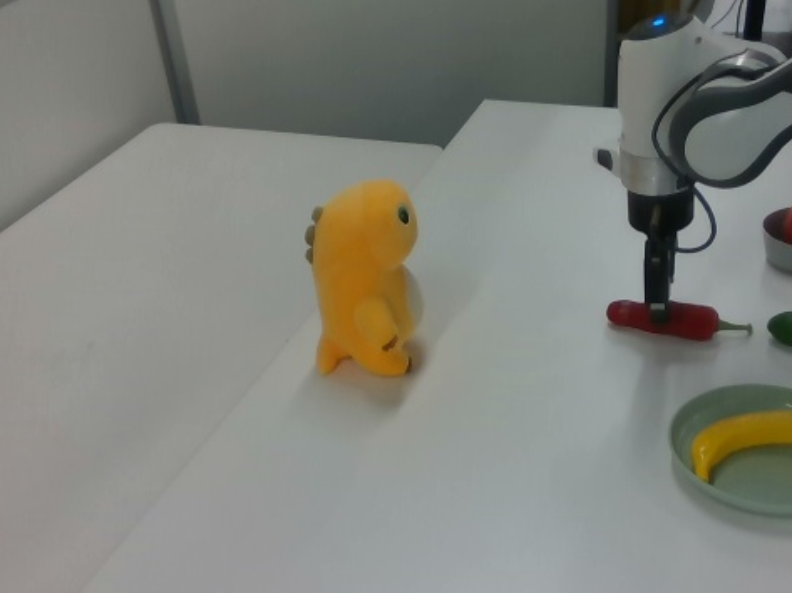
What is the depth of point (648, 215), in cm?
115.9
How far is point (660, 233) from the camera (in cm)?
116.8
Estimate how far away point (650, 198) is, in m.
1.161
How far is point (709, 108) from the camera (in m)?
0.969
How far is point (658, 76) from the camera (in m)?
1.046
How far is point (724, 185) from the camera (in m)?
1.010
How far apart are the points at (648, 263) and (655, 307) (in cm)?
7.3
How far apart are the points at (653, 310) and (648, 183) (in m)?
0.166
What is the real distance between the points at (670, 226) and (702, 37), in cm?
21.5
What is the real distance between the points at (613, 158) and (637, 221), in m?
0.077
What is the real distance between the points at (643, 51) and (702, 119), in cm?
11.7
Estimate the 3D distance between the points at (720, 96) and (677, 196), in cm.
19.3
